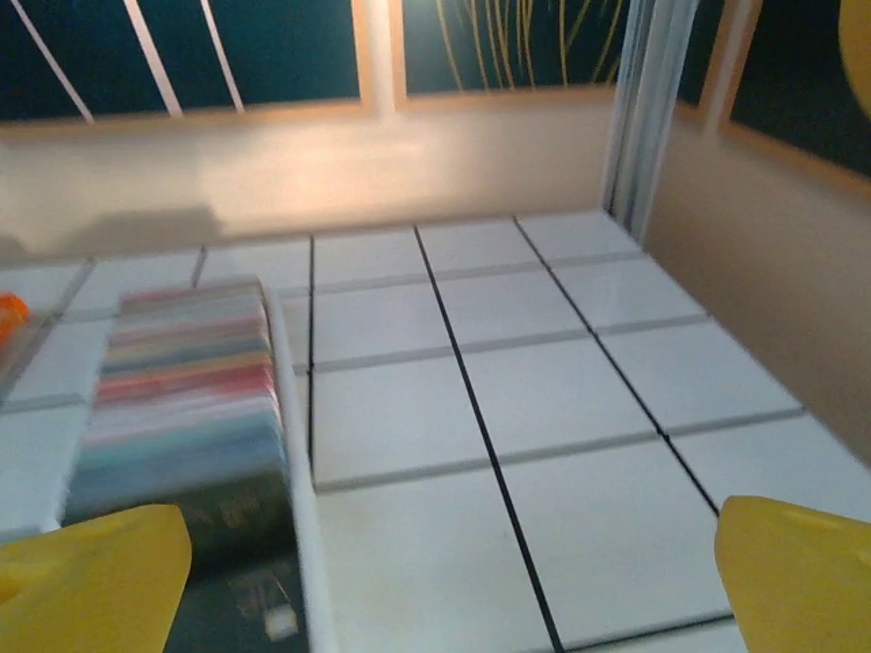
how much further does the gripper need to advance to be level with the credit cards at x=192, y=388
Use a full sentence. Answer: Ignoring sideways offset, the credit cards at x=192, y=388 is ahead of the fingertips along the gripper's axis by 0.155 meters.
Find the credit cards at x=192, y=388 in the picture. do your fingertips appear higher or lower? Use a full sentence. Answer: The fingertips are lower in the picture.
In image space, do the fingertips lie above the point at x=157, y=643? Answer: Yes.
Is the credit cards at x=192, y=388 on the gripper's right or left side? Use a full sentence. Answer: In this image, the credit cards at x=192, y=388 sits on the gripper's left.
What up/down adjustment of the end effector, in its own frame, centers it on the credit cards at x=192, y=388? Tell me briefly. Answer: It's 0.070 meters down in the gripper's frame.
